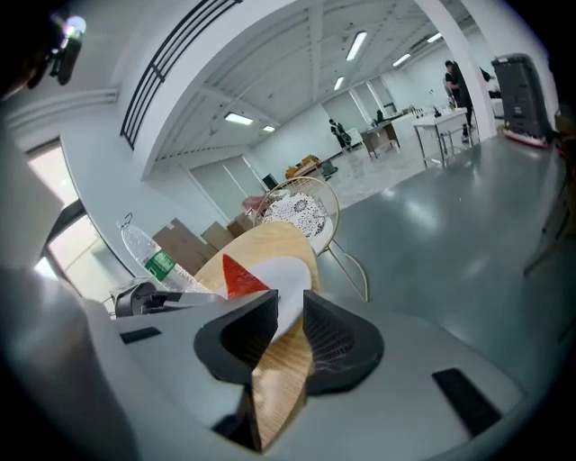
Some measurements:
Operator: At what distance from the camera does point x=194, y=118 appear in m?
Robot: 1.79
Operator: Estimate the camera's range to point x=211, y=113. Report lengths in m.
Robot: 2.01
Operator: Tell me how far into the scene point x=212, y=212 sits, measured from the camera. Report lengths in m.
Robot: 2.99
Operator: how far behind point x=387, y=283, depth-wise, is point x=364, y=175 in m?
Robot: 1.92
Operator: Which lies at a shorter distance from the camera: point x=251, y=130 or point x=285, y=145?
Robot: point x=251, y=130
